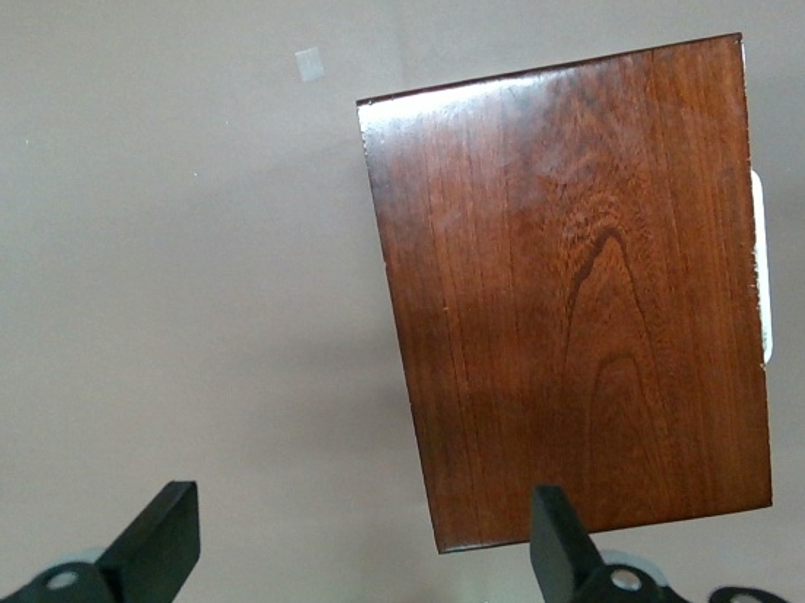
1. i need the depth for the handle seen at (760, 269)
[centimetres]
~39.0 cm
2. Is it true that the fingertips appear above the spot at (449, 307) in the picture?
no
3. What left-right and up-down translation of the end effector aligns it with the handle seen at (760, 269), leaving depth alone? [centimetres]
25.9 cm to the right; 5.2 cm up
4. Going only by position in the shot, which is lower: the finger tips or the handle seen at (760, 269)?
the finger tips
